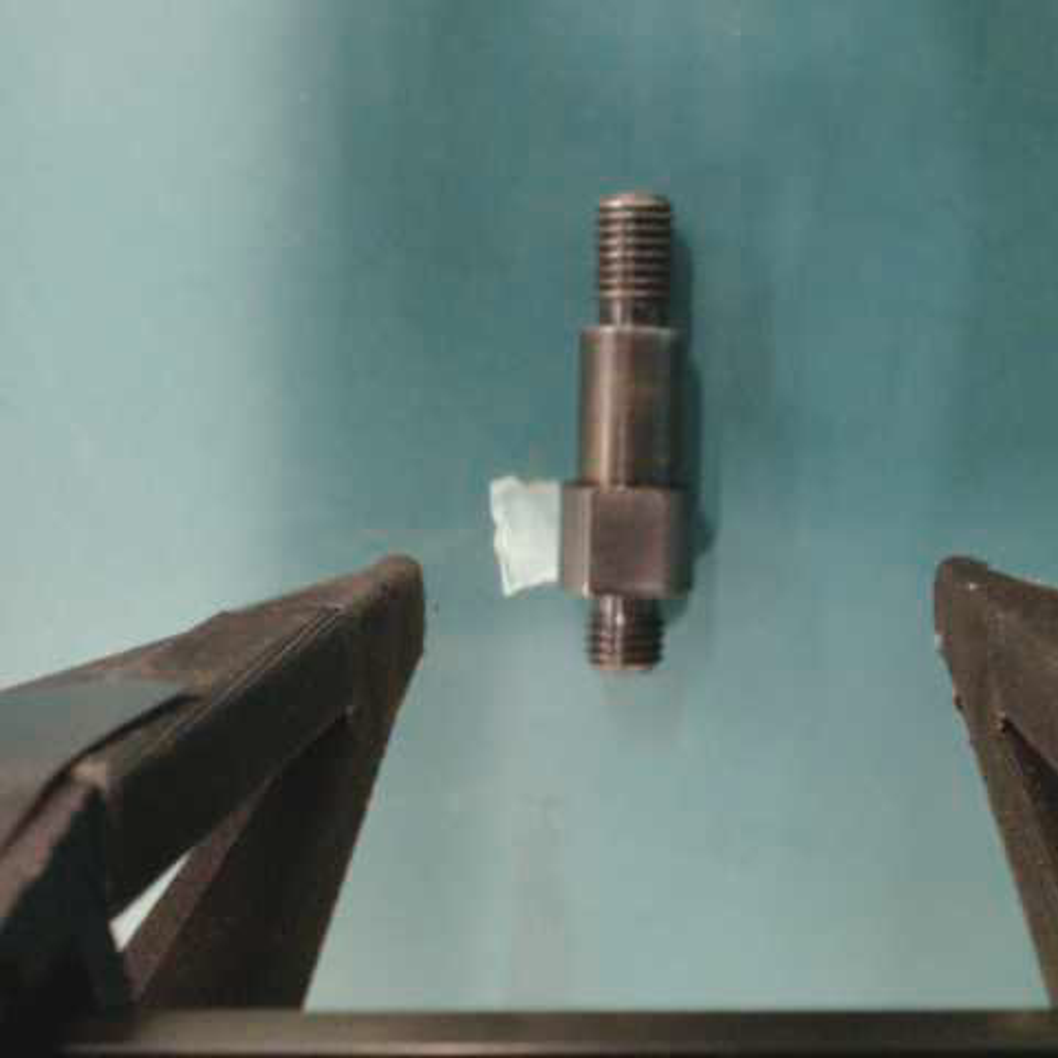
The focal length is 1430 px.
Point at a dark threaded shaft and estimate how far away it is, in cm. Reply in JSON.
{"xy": [624, 627], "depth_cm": 19.9}
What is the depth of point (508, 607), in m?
0.21
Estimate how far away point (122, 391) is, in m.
0.20
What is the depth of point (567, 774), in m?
0.22
